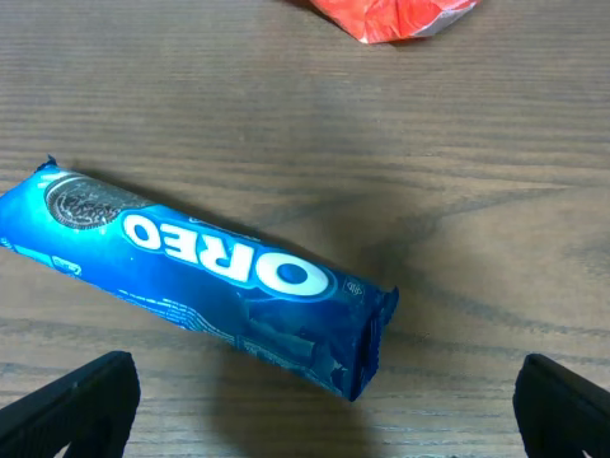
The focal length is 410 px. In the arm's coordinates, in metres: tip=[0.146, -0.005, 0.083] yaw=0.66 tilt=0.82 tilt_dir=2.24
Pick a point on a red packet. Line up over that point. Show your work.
Red packet: at (380, 20)
Spot straight below the gripper: (321, 379)
Offset right in the picture ≈ 0.032 m
Offset up in the picture ≈ 0.195 m
Picture right, in the arm's axes = (cos(yaw), sin(yaw)) = (cos(0.66), sin(0.66)) = (0.790, 0.613)
Picture up, in the arm's axes = (-sin(yaw), cos(yaw)) = (-0.613, 0.790)
Move = offset right × picture right + offset up × picture up = 0.032 × (0.790, 0.613) + 0.195 × (-0.613, 0.790) = (-0.094, 0.174) m
Goal = tip + move = (0.146, -0.005) + (-0.094, 0.174) = (0.052, 0.169) m
Length of the move = √((-0.094)² + 0.174²) = 0.198 m
Lined up before moving (within 0.02 m)? 0.198 ≥ 0.02, so no
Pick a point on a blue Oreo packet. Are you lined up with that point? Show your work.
Blue Oreo packet: at (296, 312)
Spot straight below the gripper: (321, 379)
Offset right in the picture ≈ -0.009 m
Offset up in the picture ≈ 0.024 m
Picture right, in the arm's axes = (cos(yaw), sin(yaw)) = (cos(0.66), sin(0.66)) = (0.790, 0.613)
Picture up, in the arm's axes = (-sin(yaw), cos(yaw)) = (-0.613, 0.790)
Move = offset right × picture right + offset up × picture up = -0.009 × (0.790, 0.613) + 0.024 × (-0.613, 0.790) = (-0.022, 0.013) m
Goal = tip + move = (0.146, -0.005) + (-0.022, 0.013) = (0.124, 0.008) m
Length of the move = √((-0.022)² + 0.013²) = 0.026 m
Lined up (within 0.02 m)? 0.026 ≥ 0.02, so no
